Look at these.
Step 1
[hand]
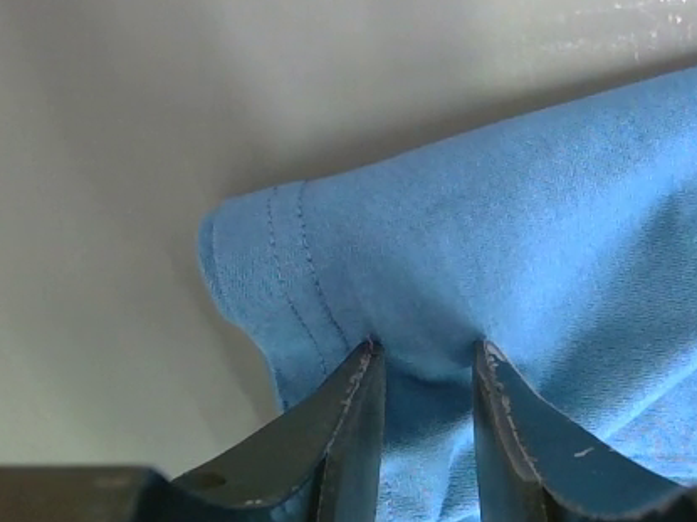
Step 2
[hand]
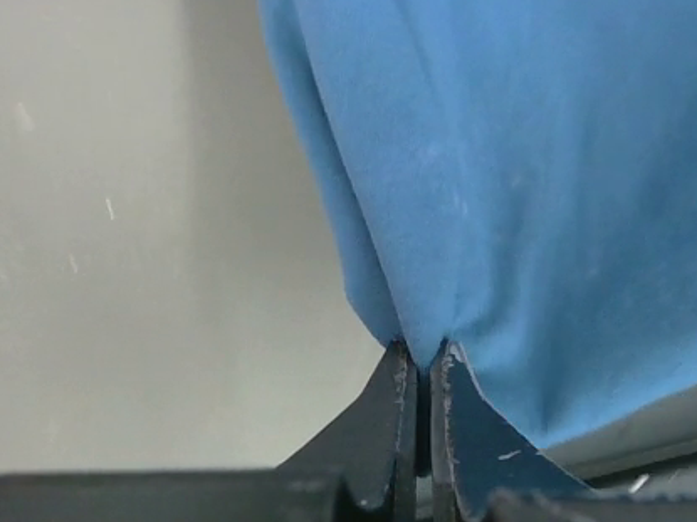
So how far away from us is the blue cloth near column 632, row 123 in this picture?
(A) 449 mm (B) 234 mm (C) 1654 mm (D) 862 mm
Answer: (B)
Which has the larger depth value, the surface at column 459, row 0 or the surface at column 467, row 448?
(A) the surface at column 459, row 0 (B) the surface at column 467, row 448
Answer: (A)
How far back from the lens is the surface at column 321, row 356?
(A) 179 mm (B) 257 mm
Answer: (B)
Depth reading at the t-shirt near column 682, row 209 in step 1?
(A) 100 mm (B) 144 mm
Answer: (B)
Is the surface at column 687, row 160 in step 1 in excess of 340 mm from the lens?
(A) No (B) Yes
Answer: (A)
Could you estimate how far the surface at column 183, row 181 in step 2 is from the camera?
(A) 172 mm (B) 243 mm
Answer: (B)
